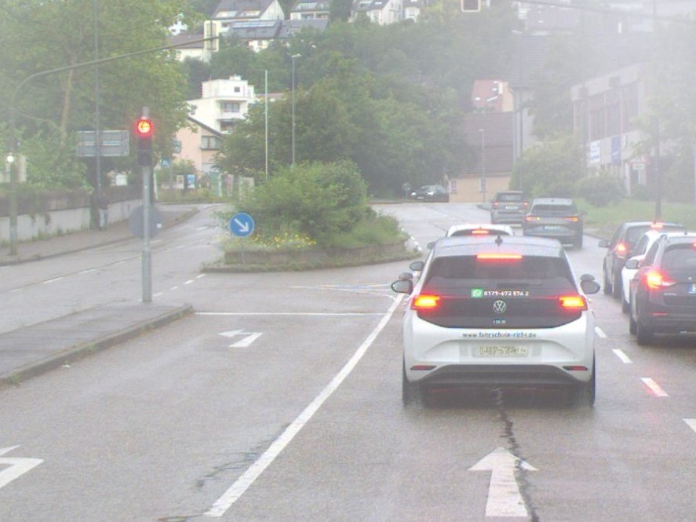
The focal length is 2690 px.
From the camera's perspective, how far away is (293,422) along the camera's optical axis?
22.5 metres

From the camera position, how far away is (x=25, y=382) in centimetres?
2718

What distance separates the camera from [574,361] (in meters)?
23.6

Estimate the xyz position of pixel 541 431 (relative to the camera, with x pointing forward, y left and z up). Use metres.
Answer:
(21.75, -1.57, -1.37)

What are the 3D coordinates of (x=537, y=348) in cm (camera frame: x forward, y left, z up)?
(2352, -166, -76)

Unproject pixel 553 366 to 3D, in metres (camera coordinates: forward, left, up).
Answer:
(23.58, -1.80, -0.92)

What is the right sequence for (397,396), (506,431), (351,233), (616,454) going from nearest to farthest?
(616,454)
(506,431)
(397,396)
(351,233)

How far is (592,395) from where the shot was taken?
77.5 feet

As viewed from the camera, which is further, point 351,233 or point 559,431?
point 351,233

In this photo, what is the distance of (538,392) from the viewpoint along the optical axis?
2362cm

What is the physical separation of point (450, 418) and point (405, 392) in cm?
324

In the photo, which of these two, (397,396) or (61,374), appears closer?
(397,396)

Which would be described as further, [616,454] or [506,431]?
[506,431]

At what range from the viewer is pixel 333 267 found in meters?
66.4

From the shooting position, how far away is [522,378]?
23.7m

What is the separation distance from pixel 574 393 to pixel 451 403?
1102mm

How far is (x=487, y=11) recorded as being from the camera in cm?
5891

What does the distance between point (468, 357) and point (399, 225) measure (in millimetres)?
48346

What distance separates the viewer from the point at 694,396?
26.0m

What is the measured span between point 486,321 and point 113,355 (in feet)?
32.1

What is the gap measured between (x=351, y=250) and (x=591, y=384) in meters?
44.3

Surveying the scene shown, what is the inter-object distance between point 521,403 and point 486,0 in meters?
35.9

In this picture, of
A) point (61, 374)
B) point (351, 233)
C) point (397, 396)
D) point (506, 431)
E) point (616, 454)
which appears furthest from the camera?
point (351, 233)
